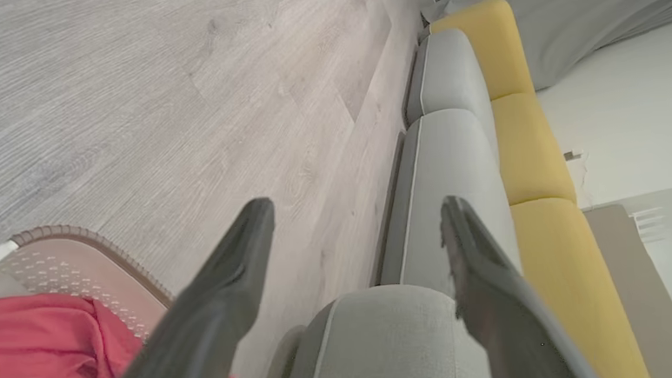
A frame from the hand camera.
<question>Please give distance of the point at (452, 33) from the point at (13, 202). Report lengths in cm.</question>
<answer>267.3 cm</answer>
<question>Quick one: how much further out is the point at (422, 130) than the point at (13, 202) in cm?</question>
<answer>131.2 cm</answer>
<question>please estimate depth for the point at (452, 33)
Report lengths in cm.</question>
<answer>268.1 cm</answer>
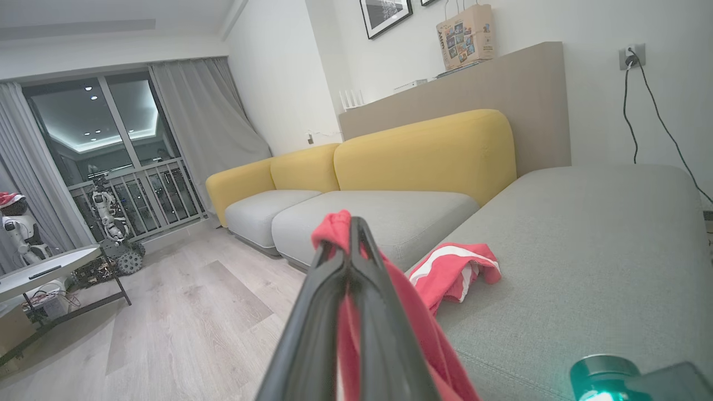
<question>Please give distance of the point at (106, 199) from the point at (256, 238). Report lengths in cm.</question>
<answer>180.0 cm</answer>
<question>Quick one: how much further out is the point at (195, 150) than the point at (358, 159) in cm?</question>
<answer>144.9 cm</answer>
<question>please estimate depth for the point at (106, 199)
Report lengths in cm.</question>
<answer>259.2 cm</answer>
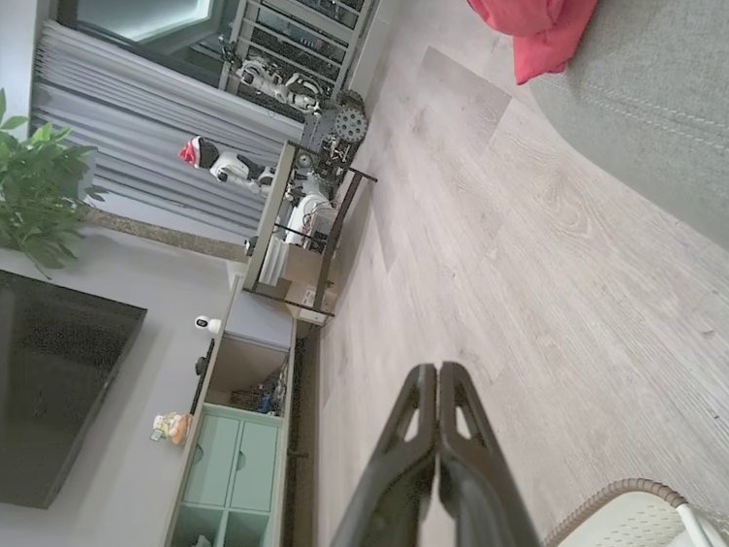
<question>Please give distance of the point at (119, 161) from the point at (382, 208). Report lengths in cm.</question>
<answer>253.4 cm</answer>
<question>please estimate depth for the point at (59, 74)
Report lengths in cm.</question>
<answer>365.9 cm</answer>
